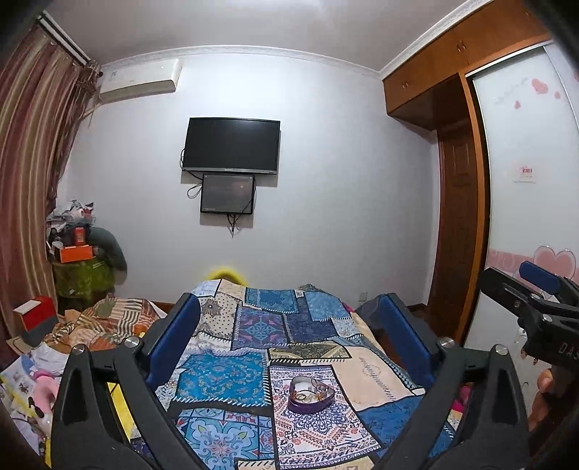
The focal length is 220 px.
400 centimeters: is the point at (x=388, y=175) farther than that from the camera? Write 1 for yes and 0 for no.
0

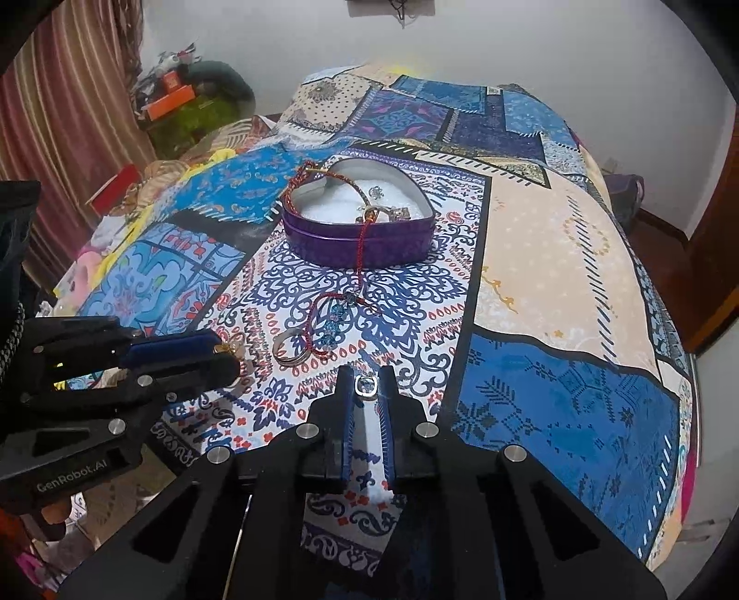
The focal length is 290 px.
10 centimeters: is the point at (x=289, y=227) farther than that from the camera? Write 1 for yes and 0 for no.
1

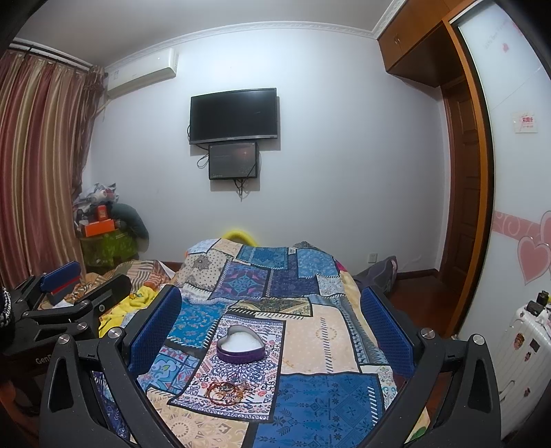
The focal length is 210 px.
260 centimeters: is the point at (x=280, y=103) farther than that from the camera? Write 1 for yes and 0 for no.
0

